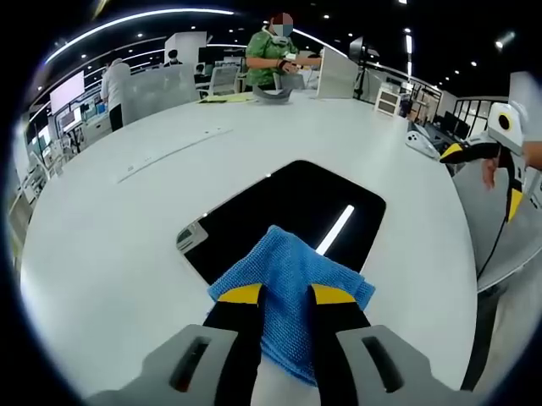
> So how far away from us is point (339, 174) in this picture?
28.2 centimeters or so.
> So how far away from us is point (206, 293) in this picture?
13.1 centimeters or so.
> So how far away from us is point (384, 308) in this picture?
12.7 centimeters or so.
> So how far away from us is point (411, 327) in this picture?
10.7 centimeters or so.
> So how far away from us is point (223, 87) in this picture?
228.5 centimeters or so.
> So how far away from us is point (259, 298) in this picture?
9.5 centimeters or so.
